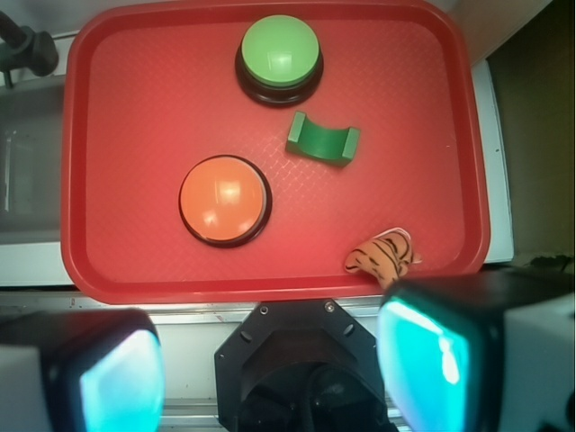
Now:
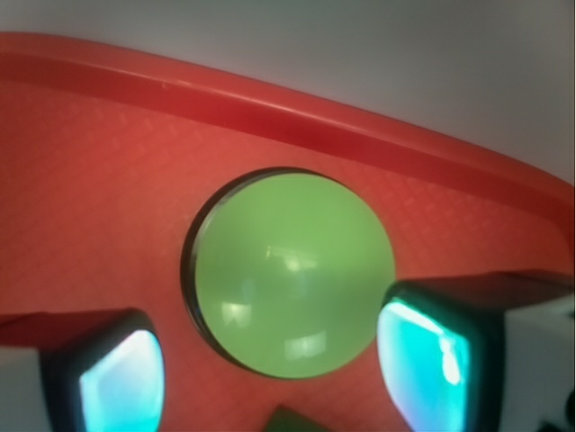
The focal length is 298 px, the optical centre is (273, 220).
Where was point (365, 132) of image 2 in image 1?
[299, 0]
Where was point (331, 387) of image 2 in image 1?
[316, 112]
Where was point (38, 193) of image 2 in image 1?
[168, 63]
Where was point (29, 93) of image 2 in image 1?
[151, 27]
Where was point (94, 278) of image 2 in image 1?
[201, 89]
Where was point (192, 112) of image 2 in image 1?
[223, 14]
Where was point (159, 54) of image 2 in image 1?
out of view
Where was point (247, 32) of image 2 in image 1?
out of view
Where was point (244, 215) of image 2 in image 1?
[255, 32]
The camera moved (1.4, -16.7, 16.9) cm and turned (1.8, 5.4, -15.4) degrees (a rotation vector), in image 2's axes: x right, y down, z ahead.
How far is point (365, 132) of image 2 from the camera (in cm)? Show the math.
In image 1: (299, 0)
Lens distortion: too large to triangulate
Depth by eye: about 13.7 cm
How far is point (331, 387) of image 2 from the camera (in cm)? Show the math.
In image 1: (316, 112)
Lens distortion: small
With the camera's turn undone = (316, 112) rotated by (-1.8, -5.4, 15.4) degrees = (313, 135)
Parallax in y = 135 - 387 = -252 px
Pixels from centre = 135 - 220 = -85 px
Depth = (focal length * move down - pixels from centre * move ahead) / parallax = (298 * (-16.7) - (-85) * 16.9) / (-252) = (-4976.6 - (-1436.5)) / (-252) = -3540.1 / (-252) = 14.0 cm
